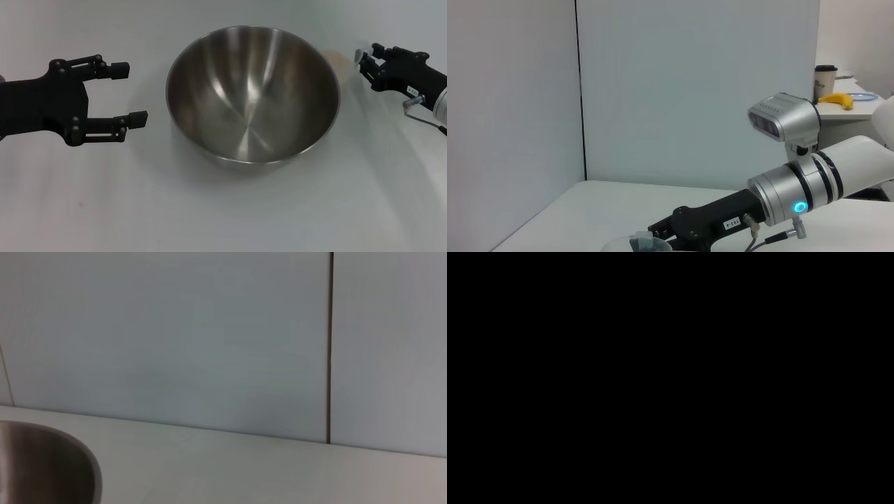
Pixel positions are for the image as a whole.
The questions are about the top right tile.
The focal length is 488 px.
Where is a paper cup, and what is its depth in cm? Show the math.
Pixel: (825, 78)
Opposite edges: (824, 95), (826, 65)
Size in pixels = sqrt((826 - 824)^2 + (95 - 65)^2) = 30 px
True size: about 11.4 cm
Distance from the camera = focal length * true size / size in pixels = 488 * 11.4 / 30 = 185.4 cm
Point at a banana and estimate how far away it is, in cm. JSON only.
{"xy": [839, 101], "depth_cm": 186.7}
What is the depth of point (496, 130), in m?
0.64
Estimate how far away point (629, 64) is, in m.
0.84
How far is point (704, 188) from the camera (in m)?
0.87
